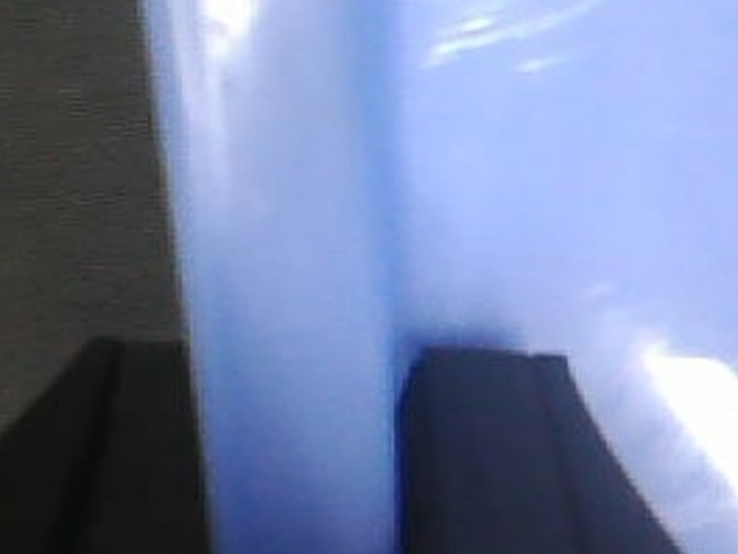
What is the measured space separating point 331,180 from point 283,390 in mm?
17

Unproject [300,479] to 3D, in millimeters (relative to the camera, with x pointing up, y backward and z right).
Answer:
(-13, -94, -5)

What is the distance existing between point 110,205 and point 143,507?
0.766 ft

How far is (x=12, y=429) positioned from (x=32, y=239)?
22.8 centimetres

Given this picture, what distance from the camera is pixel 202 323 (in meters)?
0.095

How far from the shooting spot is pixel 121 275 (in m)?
0.314

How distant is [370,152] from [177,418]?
1.20 inches

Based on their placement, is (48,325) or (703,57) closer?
(703,57)

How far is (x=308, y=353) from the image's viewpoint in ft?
0.321

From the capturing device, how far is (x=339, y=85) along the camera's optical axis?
0.336 ft

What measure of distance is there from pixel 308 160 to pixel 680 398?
0.058m

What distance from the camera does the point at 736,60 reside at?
0.130 metres

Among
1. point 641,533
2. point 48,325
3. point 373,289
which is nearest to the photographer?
point 641,533

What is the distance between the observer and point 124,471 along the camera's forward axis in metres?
0.091

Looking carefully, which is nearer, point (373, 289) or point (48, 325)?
point (373, 289)

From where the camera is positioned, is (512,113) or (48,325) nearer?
(512,113)

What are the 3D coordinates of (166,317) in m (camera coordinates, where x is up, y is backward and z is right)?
(-0.009, -0.314, -0.046)

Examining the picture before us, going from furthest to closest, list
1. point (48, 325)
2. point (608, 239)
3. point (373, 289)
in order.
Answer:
point (48, 325) > point (608, 239) > point (373, 289)

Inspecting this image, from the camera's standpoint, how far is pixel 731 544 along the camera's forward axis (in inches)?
5.86

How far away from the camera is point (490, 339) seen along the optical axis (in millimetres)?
135

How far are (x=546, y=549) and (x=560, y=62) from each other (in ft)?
0.186

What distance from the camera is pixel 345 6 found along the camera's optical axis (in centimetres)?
10.9

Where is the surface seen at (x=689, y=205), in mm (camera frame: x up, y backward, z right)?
(7, -134, 31)
